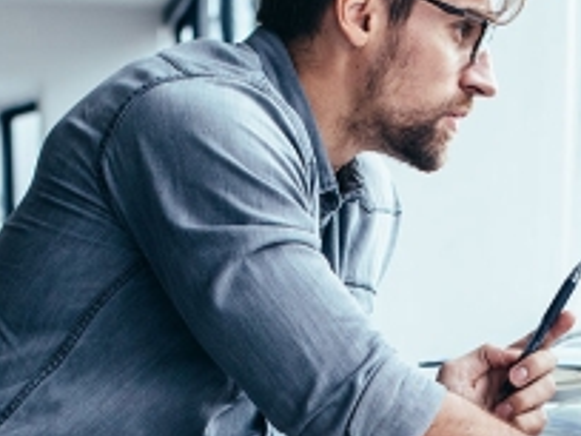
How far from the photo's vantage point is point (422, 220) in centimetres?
392

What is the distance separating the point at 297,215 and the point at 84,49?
7826 millimetres

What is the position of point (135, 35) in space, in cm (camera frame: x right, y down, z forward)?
(-70, -82, 928)

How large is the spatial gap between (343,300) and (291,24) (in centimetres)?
40

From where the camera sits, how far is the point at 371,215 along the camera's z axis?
196 cm

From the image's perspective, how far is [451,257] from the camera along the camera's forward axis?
394 centimetres

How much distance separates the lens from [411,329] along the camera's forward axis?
155 inches

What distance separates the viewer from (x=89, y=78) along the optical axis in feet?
30.7

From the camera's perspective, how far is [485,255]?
395 cm

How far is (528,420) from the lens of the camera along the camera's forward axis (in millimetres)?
1823

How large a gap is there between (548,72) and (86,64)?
5.60 meters

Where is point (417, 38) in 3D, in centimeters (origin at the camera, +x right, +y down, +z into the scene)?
(11, -16, 181)

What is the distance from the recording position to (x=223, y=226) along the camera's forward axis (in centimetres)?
153

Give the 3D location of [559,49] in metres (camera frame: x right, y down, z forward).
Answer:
(0.52, -0.32, 3.92)

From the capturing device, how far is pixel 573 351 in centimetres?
231
